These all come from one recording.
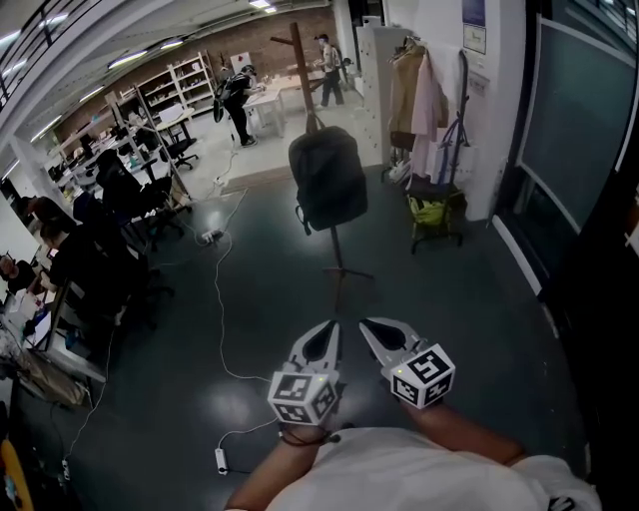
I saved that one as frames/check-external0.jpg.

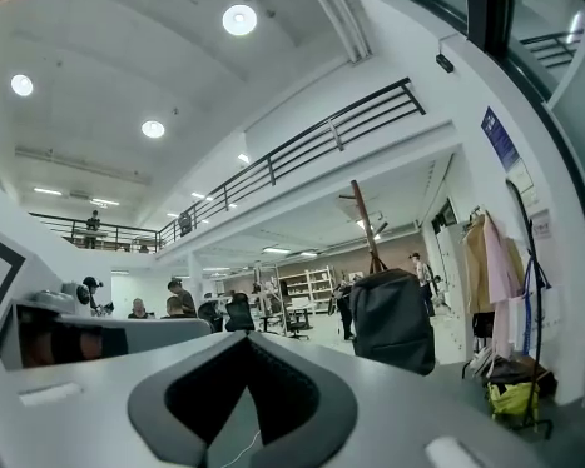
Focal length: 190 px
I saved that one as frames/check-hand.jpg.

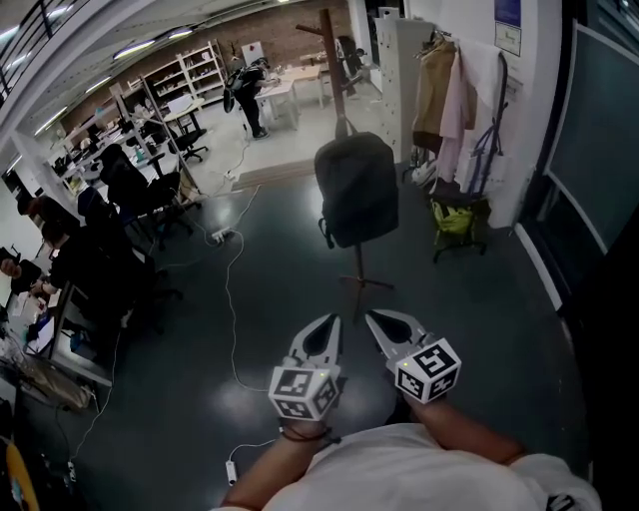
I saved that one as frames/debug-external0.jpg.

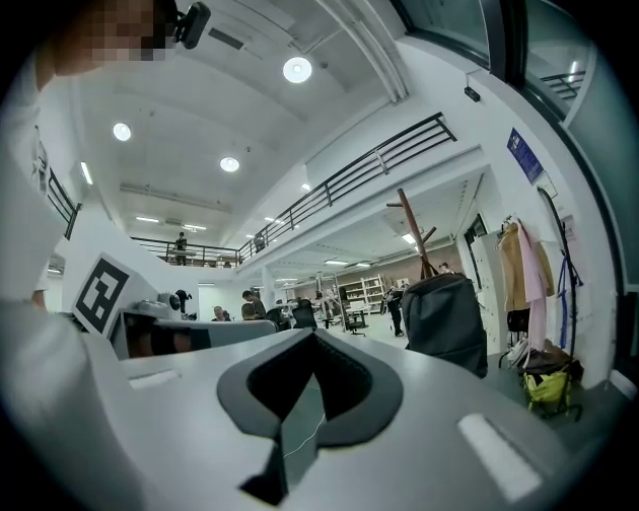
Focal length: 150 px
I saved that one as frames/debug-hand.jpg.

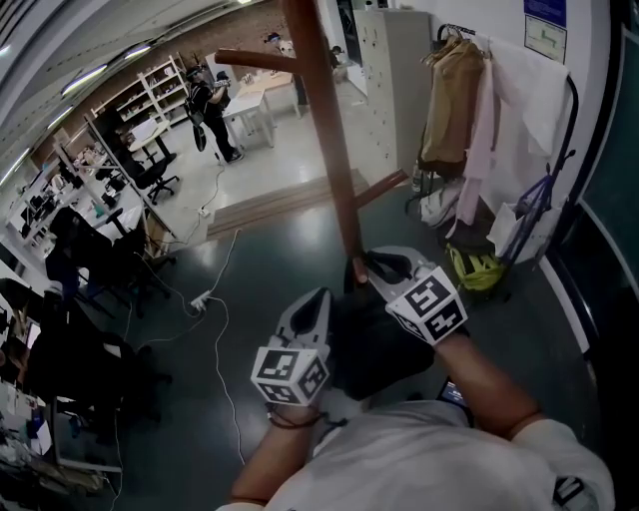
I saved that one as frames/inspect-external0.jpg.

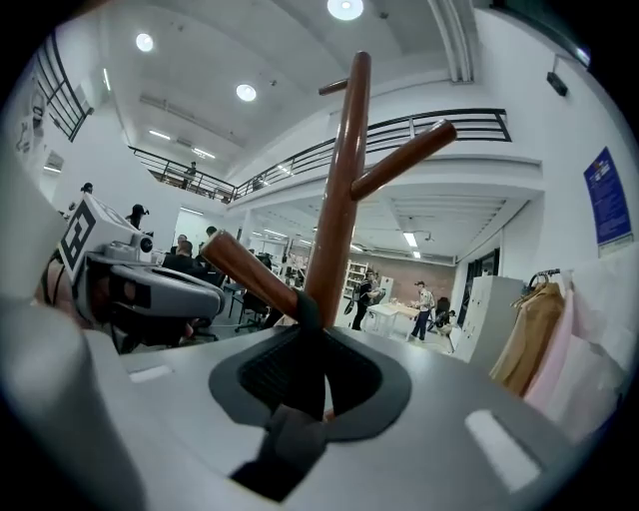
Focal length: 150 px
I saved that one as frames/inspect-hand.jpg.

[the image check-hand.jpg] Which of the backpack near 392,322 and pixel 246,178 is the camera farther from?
Pixel 246,178
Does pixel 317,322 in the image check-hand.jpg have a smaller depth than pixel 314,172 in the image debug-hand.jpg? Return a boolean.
False
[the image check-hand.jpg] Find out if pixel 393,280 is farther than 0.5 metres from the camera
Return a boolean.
True
